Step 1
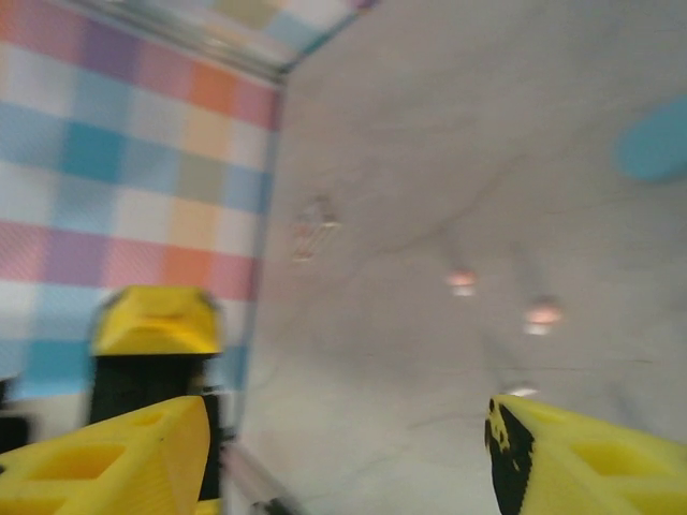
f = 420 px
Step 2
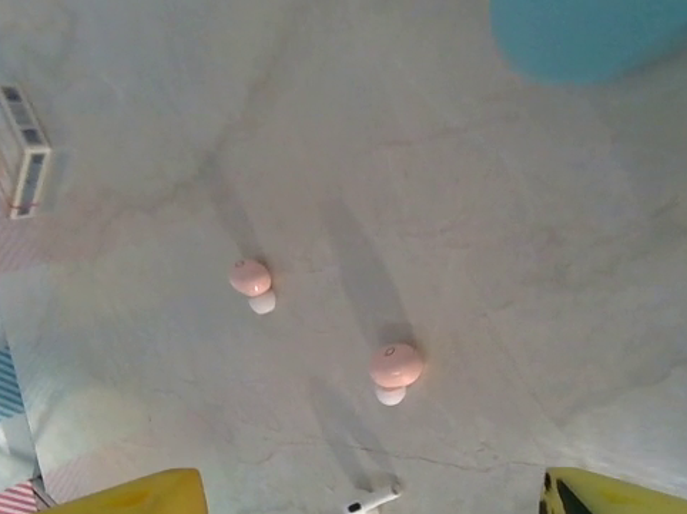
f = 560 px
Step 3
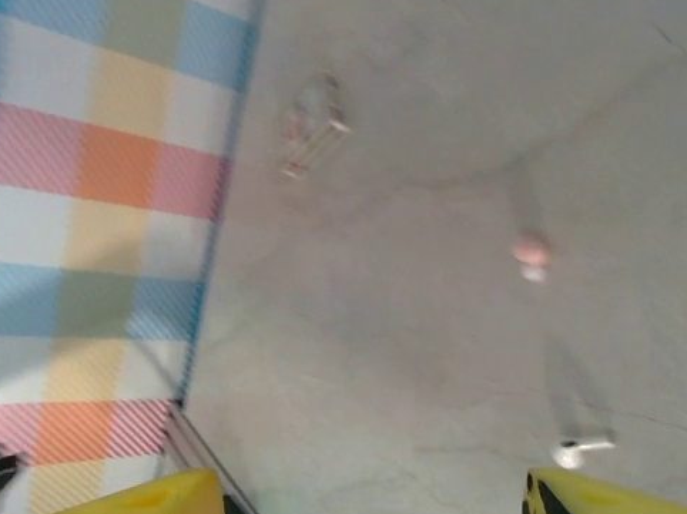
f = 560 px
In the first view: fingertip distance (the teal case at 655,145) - 11 inches.
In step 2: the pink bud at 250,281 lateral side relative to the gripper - Left.
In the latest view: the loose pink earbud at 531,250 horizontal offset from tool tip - Right 4 inches.
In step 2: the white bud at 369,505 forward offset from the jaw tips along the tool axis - 4 inches.
